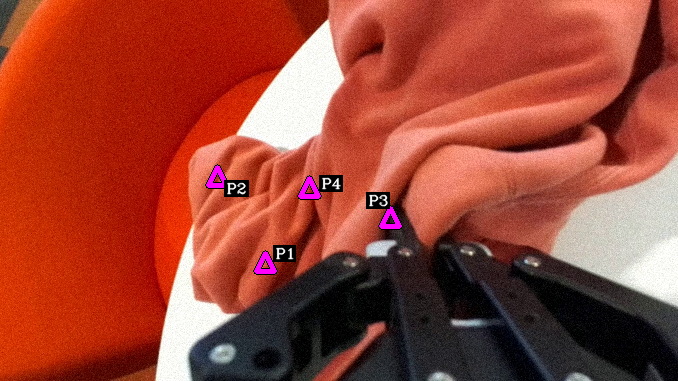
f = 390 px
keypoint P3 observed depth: 0.162 m
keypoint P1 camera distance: 0.336 m
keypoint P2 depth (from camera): 0.386 m
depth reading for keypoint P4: 0.333 m
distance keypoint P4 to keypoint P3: 0.178 m
